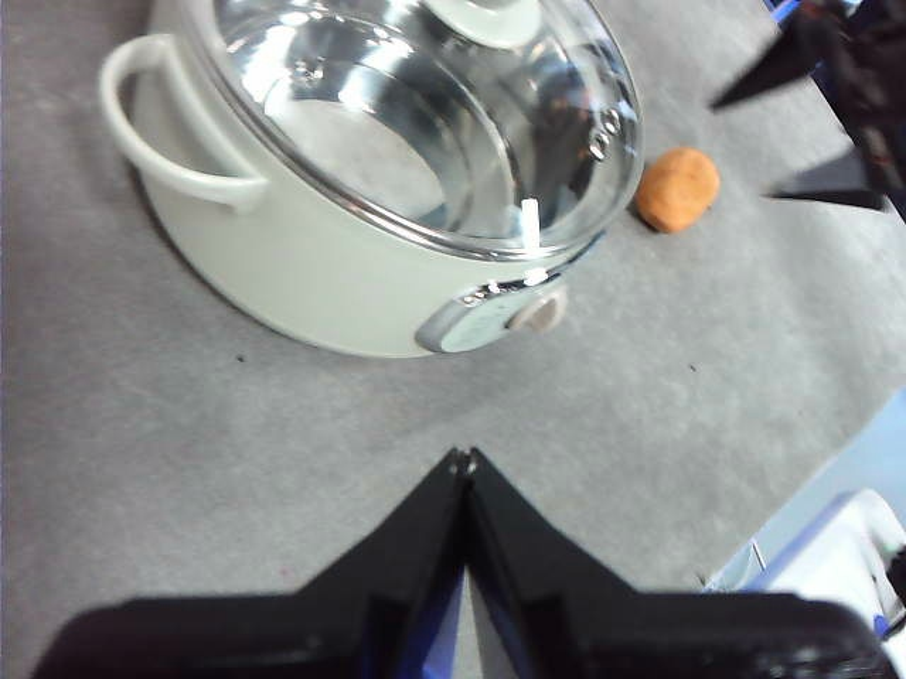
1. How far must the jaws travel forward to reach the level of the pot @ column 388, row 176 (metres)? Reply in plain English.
The forward offset of the pot @ column 388, row 176 from the gripper's fingertips along the tool axis is 0.323 metres.
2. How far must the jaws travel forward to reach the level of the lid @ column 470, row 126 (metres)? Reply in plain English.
The forward offset of the lid @ column 470, row 126 from the gripper's fingertips along the tool axis is 0.327 metres.
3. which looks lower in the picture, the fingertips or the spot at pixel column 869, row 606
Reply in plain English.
The spot at pixel column 869, row 606 is lower in the picture.
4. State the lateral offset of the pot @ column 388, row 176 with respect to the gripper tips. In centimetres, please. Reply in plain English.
The left/right gap between the gripper fingers and the pot @ column 388, row 176 measures 5.0 centimetres to the left.
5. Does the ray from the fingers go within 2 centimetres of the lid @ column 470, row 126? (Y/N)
N
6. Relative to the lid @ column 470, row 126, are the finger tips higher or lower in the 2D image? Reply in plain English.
In the 2D image, the finger tips appear lower than the lid @ column 470, row 126.
